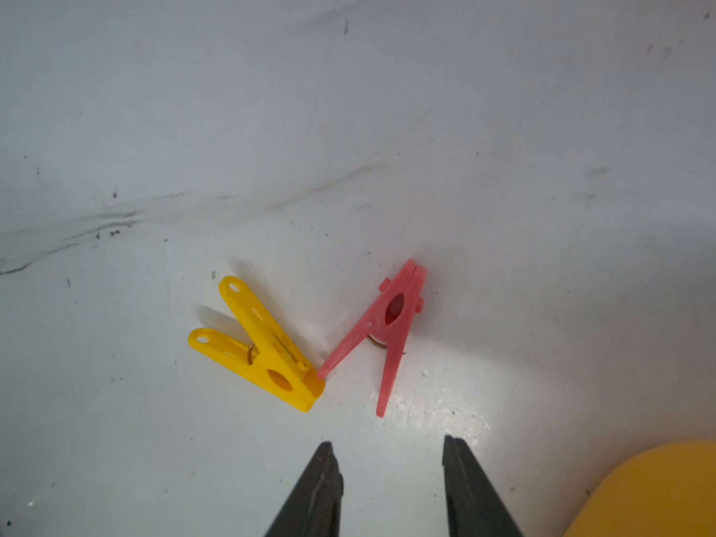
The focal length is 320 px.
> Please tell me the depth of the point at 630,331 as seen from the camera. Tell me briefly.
The estimated depth of the point at 630,331 from the camera is 10.6 cm.
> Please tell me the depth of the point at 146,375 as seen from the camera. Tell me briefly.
The estimated depth of the point at 146,375 from the camera is 15.4 cm.
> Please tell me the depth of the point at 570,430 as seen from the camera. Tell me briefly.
The estimated depth of the point at 570,430 from the camera is 11.6 cm.
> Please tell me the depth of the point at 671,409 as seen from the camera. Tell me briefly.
The estimated depth of the point at 671,409 from the camera is 10.8 cm.
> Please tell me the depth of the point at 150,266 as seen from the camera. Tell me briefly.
The estimated depth of the point at 150,266 from the camera is 14.3 cm.
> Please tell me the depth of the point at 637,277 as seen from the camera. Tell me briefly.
The estimated depth of the point at 637,277 from the camera is 10.3 cm.
